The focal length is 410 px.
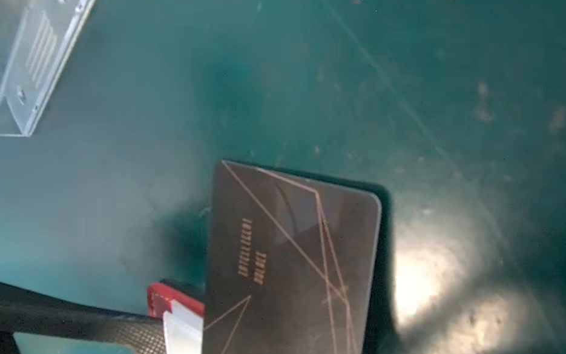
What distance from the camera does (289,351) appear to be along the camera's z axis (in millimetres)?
96

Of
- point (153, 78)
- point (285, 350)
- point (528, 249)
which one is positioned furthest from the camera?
point (153, 78)

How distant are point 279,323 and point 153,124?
0.231ft

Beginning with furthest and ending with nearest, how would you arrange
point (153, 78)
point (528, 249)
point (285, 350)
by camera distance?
point (153, 78) > point (285, 350) > point (528, 249)

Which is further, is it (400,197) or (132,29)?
(132,29)

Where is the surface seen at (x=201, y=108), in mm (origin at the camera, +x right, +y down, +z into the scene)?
(-21, -16, 117)

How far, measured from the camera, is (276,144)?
0.329 ft

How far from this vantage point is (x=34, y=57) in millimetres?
175

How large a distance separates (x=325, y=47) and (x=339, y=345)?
59 millimetres

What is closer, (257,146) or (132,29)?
(257,146)

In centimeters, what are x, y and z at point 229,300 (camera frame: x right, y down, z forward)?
(-1.4, 3.2, 11.0)

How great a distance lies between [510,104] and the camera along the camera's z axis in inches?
2.54

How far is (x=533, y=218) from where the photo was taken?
6.4 centimetres

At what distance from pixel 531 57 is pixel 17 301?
0.156 m

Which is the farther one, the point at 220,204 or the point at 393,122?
the point at 220,204

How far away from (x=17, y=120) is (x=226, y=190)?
13.7 cm

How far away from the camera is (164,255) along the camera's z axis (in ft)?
0.473

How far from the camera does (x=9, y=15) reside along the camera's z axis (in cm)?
17.4

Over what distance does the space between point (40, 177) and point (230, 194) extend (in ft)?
0.445

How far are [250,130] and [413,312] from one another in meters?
0.056

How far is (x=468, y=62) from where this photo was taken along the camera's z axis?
6.8 centimetres

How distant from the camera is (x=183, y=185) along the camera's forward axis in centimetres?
12.9

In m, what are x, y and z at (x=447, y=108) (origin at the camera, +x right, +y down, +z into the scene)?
(0.029, -0.011, 0.071)
